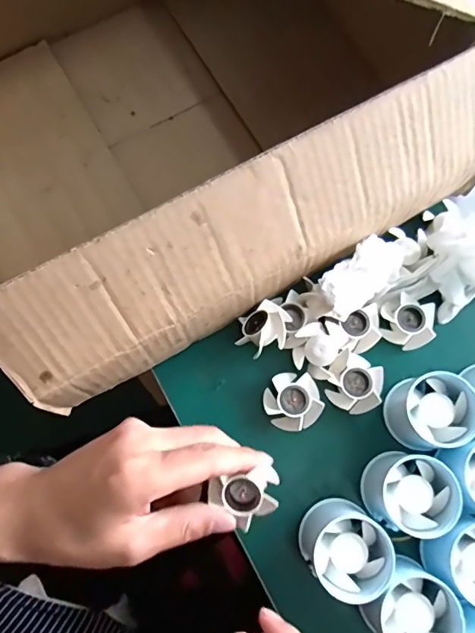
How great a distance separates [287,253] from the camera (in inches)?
13.17

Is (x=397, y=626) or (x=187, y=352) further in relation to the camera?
(x=187, y=352)

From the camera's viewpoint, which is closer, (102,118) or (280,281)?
(280,281)

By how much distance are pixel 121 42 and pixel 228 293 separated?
0.30 m

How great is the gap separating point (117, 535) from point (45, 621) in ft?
0.81

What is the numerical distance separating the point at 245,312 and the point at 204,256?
8.0cm

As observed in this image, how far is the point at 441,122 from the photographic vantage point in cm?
33.5

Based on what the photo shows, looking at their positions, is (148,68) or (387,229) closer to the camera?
(387,229)

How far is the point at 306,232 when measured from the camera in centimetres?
33.3

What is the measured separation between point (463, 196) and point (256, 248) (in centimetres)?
22.0

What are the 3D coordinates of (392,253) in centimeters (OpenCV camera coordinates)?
(12.5, -5.1, 38.1)

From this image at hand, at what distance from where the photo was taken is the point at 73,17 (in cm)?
45.4

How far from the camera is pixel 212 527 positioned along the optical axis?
0.948ft

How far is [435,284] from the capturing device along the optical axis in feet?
1.26

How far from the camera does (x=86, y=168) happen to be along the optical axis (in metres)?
0.42

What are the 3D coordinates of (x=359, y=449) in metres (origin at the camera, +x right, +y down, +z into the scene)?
(0.094, 0.103, 0.363)

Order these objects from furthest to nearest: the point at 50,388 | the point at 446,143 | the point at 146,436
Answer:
the point at 446,143, the point at 50,388, the point at 146,436

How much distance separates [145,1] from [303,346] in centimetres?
38.1

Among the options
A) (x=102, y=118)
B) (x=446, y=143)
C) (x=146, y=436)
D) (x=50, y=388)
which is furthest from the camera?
(x=102, y=118)

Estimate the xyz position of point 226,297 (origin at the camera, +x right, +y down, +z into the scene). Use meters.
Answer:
(-0.008, -0.013, 0.334)

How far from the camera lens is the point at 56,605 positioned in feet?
1.45

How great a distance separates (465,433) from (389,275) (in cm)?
12.7

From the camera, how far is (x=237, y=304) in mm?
353
